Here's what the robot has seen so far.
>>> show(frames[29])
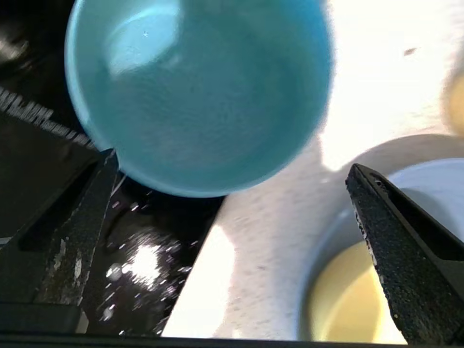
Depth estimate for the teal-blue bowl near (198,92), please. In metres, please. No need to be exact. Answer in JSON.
{"estimate_m": 0.17}
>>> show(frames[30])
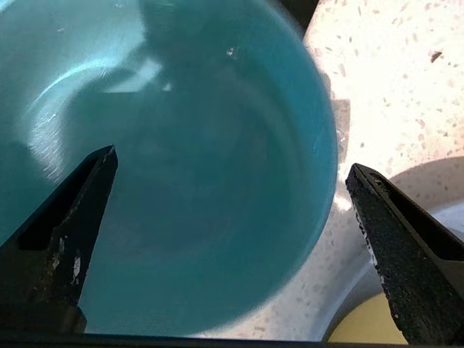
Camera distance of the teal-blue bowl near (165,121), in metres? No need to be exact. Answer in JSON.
{"estimate_m": 0.14}
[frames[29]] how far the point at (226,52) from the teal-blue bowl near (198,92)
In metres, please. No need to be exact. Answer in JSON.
{"estimate_m": 0.03}
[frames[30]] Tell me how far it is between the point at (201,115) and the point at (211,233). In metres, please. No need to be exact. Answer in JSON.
{"estimate_m": 0.05}
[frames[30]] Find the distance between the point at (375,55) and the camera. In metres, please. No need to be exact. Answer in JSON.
{"estimate_m": 0.16}
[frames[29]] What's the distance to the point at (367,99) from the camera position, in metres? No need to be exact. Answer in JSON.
{"estimate_m": 0.21}
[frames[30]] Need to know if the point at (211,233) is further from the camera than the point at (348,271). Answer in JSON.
{"estimate": false}
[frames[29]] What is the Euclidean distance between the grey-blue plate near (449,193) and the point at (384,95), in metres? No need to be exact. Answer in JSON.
{"estimate_m": 0.08}
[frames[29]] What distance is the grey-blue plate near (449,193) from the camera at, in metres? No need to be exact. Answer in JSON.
{"estimate_m": 0.23}
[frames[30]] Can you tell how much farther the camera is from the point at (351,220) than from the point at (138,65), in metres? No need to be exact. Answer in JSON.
{"estimate_m": 0.04}
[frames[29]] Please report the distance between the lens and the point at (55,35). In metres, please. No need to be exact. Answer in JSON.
{"estimate_m": 0.16}
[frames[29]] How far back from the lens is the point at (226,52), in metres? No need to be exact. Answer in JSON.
{"estimate_m": 0.17}
